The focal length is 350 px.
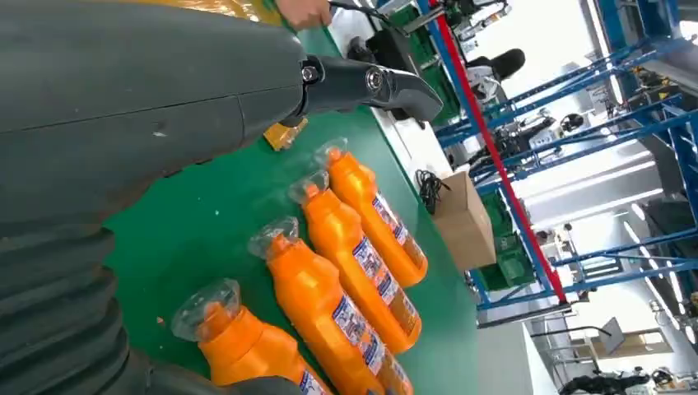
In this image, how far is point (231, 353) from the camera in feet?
0.876

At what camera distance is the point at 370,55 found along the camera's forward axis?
81.8 centimetres

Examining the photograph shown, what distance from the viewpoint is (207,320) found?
0.871 feet

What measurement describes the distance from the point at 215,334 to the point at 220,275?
0.275ft

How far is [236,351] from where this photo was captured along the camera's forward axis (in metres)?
0.268

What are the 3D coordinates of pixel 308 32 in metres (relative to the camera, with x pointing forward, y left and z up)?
(0.719, 0.096, 0.342)

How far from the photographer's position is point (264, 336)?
288mm

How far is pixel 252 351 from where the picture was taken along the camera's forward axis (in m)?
0.274

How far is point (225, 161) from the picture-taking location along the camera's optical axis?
402mm

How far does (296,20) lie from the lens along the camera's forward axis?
0.669 metres

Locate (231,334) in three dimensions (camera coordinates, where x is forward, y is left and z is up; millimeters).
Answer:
(270, 95, -104)

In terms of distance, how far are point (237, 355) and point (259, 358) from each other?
1.8 centimetres

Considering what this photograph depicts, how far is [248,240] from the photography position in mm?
385

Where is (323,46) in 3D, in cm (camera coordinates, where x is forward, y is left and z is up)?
(74.5, 6.8, 32.4)
